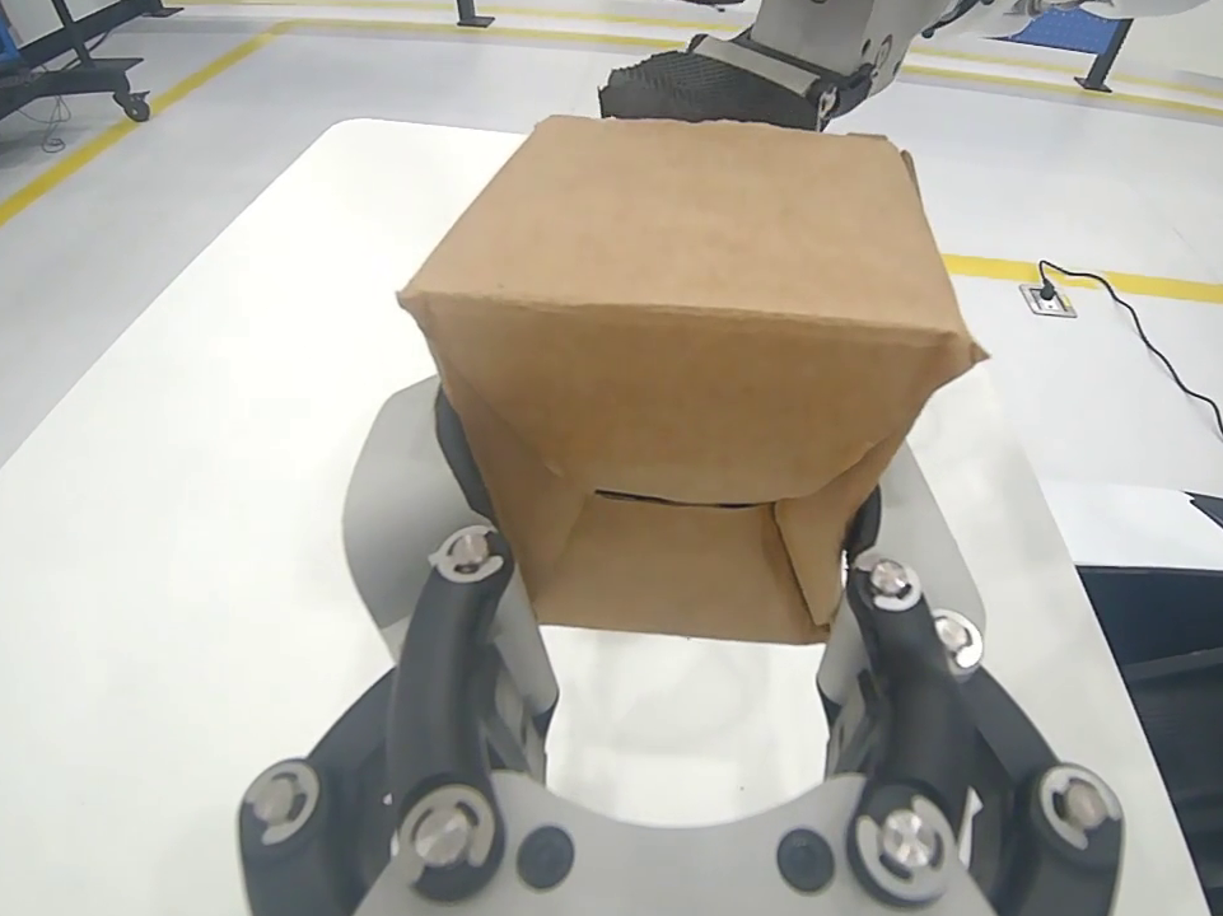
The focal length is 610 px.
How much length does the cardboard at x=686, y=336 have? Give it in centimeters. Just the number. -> 10.4
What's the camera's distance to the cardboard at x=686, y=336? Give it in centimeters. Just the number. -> 8.1
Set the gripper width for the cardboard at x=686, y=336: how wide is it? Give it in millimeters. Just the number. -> 72
